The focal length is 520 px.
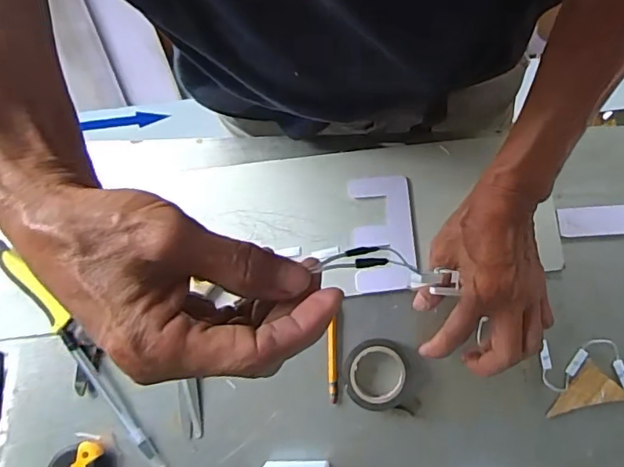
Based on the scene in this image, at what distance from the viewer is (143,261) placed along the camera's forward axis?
22.6cm

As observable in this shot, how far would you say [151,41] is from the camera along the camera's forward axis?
4.136 feet

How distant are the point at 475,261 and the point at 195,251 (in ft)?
0.74

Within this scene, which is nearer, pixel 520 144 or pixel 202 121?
pixel 520 144

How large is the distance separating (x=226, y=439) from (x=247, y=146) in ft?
0.90

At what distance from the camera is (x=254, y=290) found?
0.794ft

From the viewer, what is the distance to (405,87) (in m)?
0.36

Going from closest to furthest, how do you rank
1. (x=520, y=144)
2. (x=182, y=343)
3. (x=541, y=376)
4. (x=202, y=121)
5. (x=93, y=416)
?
(x=182, y=343) < (x=520, y=144) < (x=541, y=376) < (x=93, y=416) < (x=202, y=121)

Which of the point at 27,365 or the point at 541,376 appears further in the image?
the point at 27,365

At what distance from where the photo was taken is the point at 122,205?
9.18 inches

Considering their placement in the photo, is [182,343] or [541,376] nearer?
[182,343]

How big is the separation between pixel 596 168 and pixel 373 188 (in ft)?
0.75

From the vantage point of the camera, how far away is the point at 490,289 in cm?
36.7

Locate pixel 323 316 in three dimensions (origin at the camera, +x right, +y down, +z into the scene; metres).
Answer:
(0.006, 0.036, 0.233)

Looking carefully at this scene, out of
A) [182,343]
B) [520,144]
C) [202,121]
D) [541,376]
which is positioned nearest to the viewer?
[182,343]

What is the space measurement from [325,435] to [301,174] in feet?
0.80

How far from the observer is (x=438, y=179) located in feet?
1.59

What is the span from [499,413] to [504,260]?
0.553 feet

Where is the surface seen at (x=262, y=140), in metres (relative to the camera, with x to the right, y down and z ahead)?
(-0.047, -0.095, 0.533)

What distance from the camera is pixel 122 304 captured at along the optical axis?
22.1 centimetres

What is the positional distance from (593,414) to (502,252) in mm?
197

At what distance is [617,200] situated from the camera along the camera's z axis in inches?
18.42

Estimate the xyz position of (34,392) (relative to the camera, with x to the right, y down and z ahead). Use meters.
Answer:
(-0.242, 0.141, 0.517)
